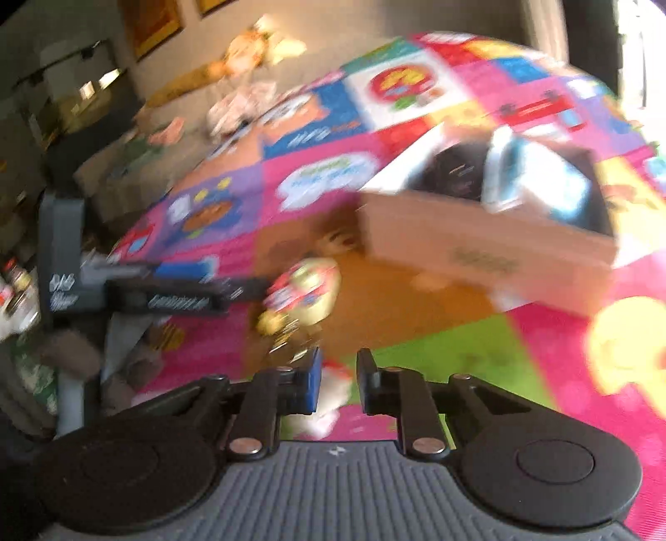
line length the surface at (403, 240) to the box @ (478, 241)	2.4 in
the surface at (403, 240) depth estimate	9.3 in
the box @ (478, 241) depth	7.7 in
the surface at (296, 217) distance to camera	14.3 in
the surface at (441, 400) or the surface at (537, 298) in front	the surface at (441, 400)
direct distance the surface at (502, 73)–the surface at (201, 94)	66.2 in
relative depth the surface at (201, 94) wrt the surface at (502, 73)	40.9 in
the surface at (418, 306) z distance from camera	8.8 in
